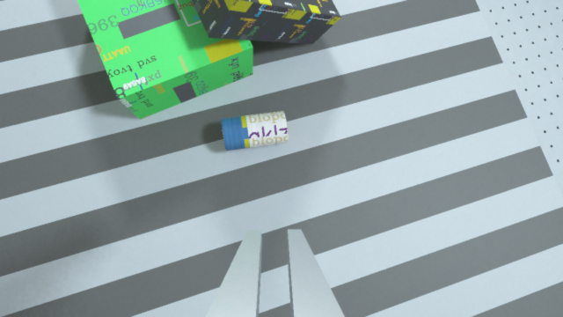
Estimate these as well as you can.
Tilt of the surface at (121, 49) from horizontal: 0°
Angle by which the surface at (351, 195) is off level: 0°
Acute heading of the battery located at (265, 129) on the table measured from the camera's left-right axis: 9°
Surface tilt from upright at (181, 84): 0°
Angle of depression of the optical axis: 78°
